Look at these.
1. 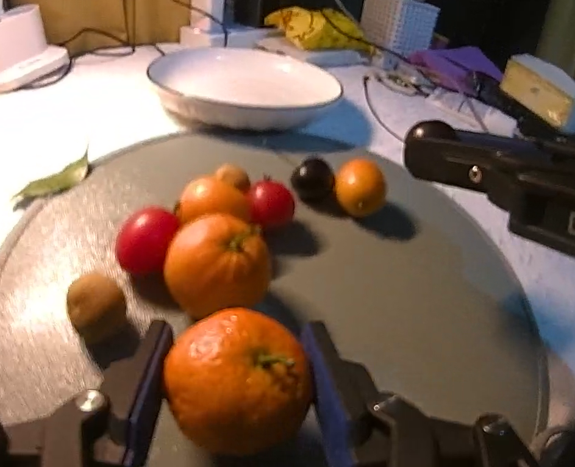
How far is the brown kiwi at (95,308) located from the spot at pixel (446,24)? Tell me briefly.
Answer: 121.4 cm or so.
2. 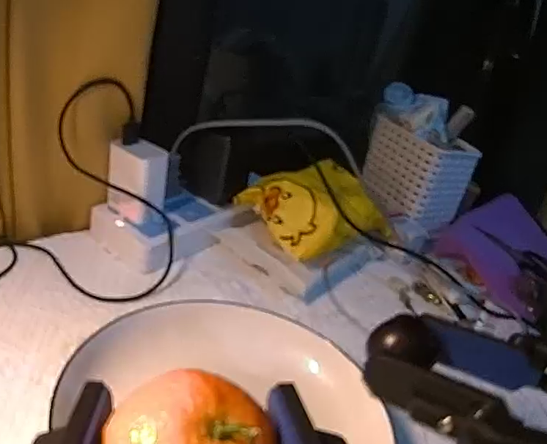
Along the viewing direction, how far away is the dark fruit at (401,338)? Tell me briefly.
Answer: Around 15.6 cm.
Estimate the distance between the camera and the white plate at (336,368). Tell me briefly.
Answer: 26.2 cm, roughly.
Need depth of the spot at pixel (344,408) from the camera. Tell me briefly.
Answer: That's 24.5 cm.
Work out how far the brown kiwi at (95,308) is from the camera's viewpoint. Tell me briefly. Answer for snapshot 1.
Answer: Looks like 12.7 cm.
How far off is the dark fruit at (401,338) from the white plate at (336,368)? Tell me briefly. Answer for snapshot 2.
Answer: Just about 11.6 cm.
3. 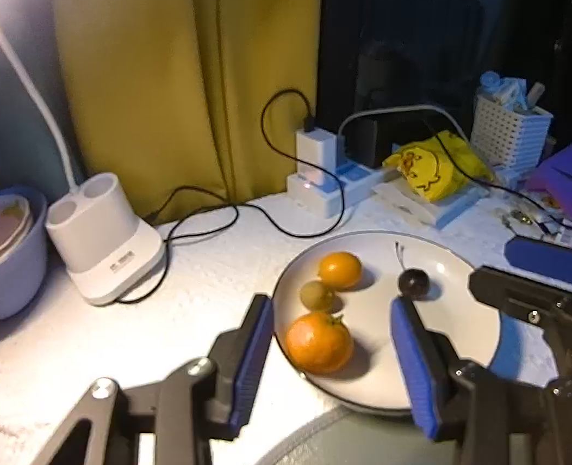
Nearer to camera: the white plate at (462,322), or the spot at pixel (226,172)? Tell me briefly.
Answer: Should be the white plate at (462,322).
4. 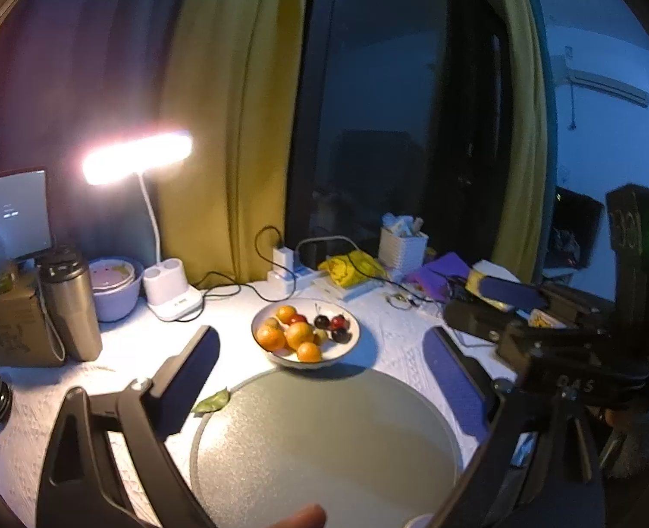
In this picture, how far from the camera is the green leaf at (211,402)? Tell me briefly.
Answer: That's 28.4 cm.
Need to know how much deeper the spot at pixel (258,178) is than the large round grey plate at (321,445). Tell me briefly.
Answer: Around 23.6 cm, I think.
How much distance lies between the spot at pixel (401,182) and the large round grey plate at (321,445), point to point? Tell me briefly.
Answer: It's about 88.0 cm.
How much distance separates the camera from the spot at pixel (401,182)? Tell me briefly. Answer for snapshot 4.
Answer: 91.2 cm.
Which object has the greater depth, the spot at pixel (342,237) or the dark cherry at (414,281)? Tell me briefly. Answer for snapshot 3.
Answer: The spot at pixel (342,237) is the farther one.
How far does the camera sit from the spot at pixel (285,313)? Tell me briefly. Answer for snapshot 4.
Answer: I'd say 45.4 cm.
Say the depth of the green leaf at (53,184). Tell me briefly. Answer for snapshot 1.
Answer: Somewhere near 19.6 cm.
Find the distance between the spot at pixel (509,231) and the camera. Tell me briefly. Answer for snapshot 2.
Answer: Its depth is about 48.9 cm.
